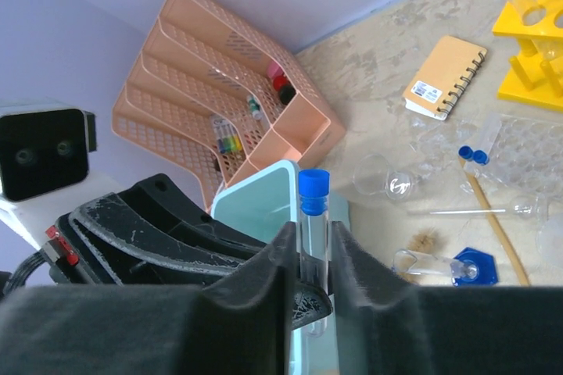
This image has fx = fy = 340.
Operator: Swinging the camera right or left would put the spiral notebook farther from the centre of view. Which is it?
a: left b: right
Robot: a
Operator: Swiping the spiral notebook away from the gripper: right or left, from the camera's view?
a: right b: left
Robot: a
